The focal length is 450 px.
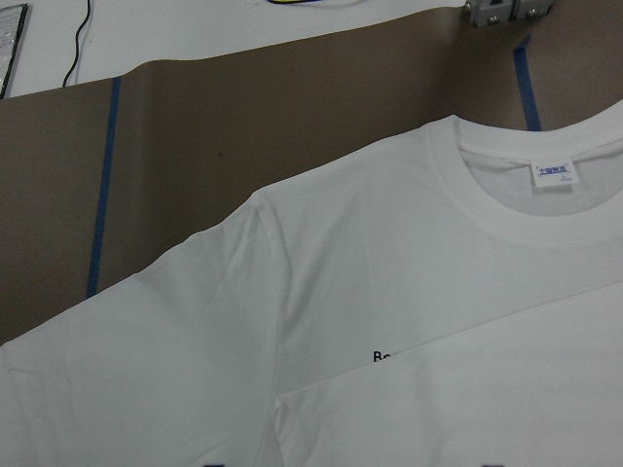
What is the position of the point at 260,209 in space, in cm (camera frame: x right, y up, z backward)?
(-4.6, 2.0, -39.9)

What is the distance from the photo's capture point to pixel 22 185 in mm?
469

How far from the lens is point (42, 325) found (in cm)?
40.8

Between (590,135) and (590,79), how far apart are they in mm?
54

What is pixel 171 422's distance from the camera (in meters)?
0.352

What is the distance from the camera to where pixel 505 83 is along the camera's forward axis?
39.1cm

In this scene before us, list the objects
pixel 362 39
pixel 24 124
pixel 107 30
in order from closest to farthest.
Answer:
1. pixel 362 39
2. pixel 24 124
3. pixel 107 30

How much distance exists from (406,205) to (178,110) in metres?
0.252

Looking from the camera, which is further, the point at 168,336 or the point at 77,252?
the point at 77,252

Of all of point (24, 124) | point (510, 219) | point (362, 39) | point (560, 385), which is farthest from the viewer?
point (24, 124)

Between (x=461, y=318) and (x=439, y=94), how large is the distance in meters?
0.198

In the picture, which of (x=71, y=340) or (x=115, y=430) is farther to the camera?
(x=71, y=340)

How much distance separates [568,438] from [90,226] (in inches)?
16.98

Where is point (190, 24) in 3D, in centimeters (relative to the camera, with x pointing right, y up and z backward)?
(-15.4, 26.2, -56.7)

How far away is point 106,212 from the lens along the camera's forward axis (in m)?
0.435

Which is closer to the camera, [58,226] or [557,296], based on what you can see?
[557,296]

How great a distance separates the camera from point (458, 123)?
38.6cm

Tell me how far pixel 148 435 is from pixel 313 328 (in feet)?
0.507

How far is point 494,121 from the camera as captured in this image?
15.02 inches

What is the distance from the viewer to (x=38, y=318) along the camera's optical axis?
16.23 inches

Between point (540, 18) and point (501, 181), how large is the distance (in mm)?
165

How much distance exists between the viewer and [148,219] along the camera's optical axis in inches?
16.62

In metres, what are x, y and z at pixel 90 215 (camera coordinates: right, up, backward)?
(-0.217, 0.016, -0.438)
